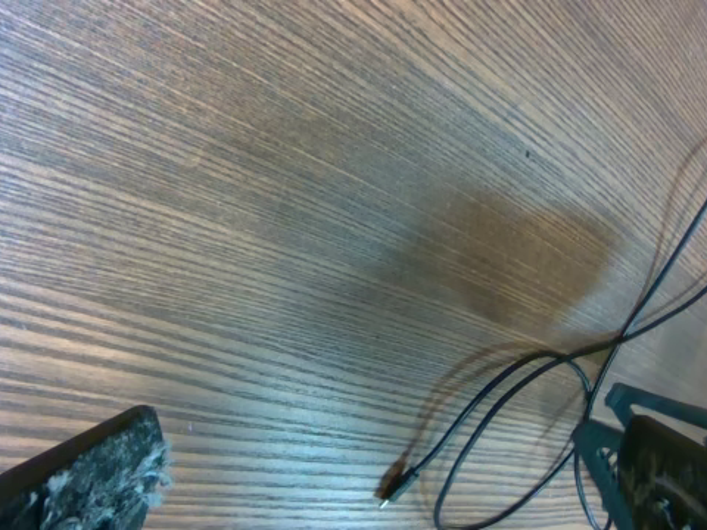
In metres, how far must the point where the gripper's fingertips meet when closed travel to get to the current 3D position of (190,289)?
0.103

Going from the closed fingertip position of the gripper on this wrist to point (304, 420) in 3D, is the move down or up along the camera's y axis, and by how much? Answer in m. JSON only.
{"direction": "down", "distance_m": 0.036}

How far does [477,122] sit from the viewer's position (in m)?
0.189

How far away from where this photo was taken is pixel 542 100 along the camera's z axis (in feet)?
0.644

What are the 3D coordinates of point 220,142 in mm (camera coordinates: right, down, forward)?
(-42, -39, 155)

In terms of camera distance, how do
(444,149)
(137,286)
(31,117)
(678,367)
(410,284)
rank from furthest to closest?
1. (678,367)
2. (410,284)
3. (444,149)
4. (137,286)
5. (31,117)

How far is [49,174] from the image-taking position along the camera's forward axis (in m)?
0.142

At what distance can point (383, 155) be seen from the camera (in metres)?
0.179

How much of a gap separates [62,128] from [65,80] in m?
0.013

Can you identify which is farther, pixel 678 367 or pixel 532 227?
pixel 678 367

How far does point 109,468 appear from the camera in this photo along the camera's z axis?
82mm

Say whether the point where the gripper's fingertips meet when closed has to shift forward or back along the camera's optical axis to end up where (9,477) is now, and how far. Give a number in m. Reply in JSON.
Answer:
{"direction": "back", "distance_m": 0.027}

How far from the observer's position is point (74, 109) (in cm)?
13.7

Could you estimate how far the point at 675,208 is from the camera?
26.5 cm

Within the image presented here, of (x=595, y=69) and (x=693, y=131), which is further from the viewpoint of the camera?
(x=693, y=131)

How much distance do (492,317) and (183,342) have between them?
14.6 centimetres

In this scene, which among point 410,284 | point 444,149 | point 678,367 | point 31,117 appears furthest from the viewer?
point 678,367

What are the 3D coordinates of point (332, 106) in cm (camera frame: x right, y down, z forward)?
(-0.7, -5.4, 16.4)

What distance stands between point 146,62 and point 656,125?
0.232 m

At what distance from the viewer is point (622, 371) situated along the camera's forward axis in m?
0.314

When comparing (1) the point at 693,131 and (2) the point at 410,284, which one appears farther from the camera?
(1) the point at 693,131

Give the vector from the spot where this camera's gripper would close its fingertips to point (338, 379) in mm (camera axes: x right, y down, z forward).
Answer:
(-14, 17, 120)

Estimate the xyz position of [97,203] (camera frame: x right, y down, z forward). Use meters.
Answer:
(-0.076, -0.018, 0.149)

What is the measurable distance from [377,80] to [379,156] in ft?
0.088

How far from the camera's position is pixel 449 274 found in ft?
0.708

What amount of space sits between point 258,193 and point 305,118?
30 mm

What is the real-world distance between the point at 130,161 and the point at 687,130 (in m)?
0.266
